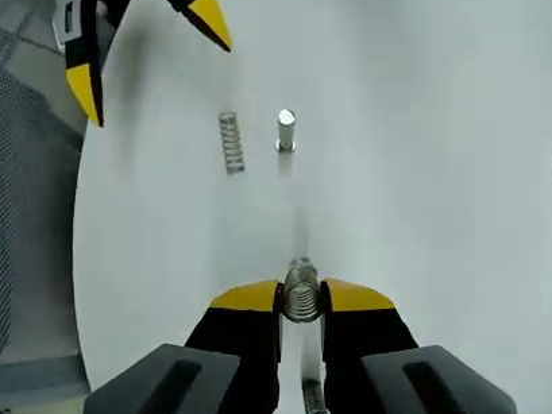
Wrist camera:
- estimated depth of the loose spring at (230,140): 241 mm
